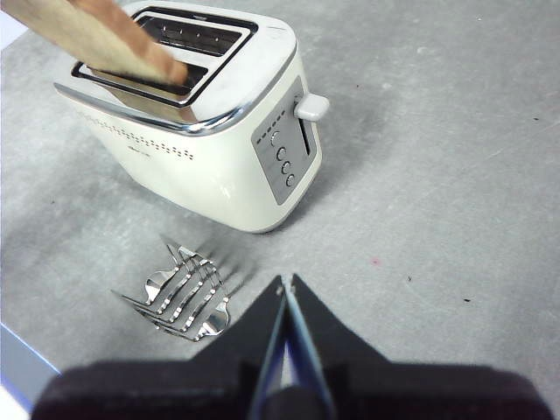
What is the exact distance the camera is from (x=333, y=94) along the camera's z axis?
0.555 m

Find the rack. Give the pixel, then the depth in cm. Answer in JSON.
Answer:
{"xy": [184, 298], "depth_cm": 42.5}

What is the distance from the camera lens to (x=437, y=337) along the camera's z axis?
0.351 m

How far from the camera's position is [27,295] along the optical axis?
471 millimetres

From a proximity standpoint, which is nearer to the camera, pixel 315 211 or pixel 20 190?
pixel 315 211

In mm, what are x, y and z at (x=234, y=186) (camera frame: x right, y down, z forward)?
(-49, -20, 363)

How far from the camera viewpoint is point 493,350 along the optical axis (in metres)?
0.336

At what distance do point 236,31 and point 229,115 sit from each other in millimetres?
105

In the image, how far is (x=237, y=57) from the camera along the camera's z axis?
341 mm

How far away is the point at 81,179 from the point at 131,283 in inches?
8.08

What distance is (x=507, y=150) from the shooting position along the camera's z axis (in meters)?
0.442

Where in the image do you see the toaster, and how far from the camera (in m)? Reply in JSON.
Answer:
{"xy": [219, 149], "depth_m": 0.323}

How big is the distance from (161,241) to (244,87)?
0.783 ft

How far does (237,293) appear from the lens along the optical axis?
1.366 feet

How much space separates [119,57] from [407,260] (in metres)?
0.318

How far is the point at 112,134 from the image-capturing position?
1.313 ft

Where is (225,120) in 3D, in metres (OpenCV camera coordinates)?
(-0.048, -0.069, 0.308)

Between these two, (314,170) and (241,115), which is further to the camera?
(314,170)

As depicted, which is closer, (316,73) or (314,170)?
(314,170)
